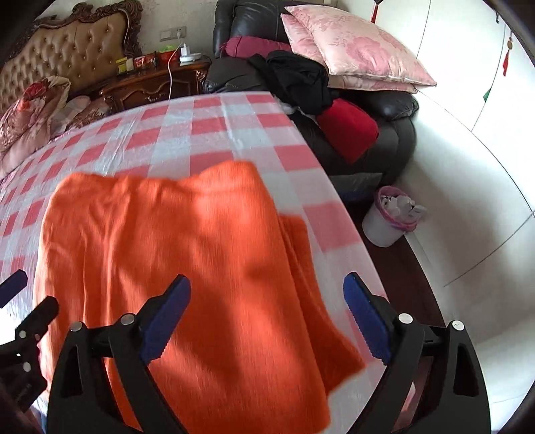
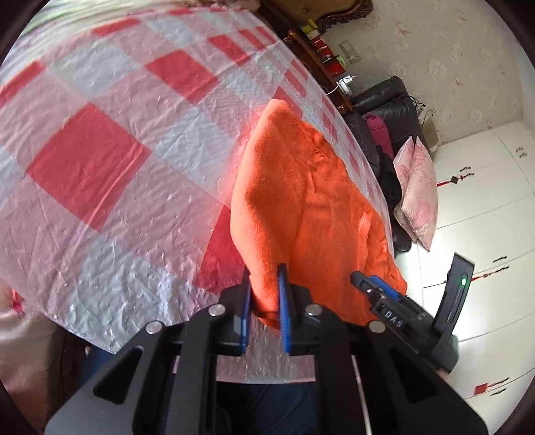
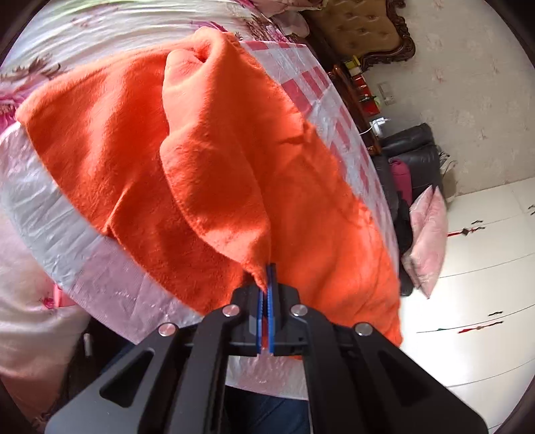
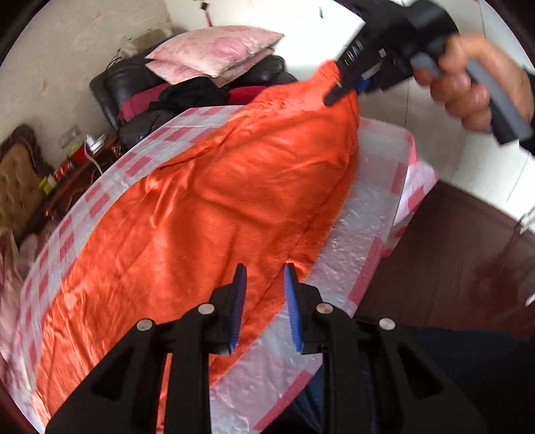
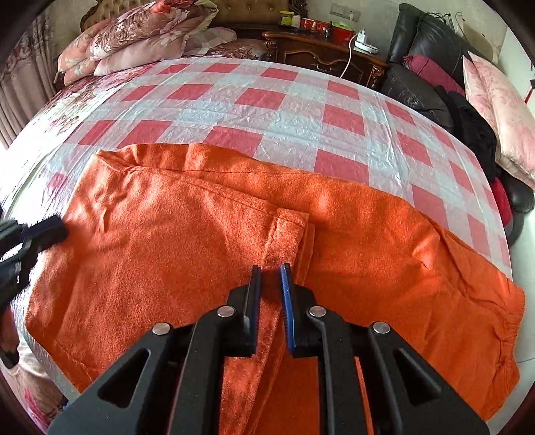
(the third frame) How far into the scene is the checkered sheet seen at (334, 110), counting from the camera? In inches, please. 14.1in.
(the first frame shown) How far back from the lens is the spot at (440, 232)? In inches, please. 27.3in.
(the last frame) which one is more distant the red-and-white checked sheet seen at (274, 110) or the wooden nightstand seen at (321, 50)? The wooden nightstand.
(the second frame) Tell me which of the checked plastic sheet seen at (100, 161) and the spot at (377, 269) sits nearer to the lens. The checked plastic sheet seen at (100, 161).
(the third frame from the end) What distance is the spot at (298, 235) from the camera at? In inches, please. 6.4in.
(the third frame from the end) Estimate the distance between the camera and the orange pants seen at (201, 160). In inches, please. 3.7in.
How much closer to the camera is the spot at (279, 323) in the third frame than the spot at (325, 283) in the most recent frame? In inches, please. 1.8in.
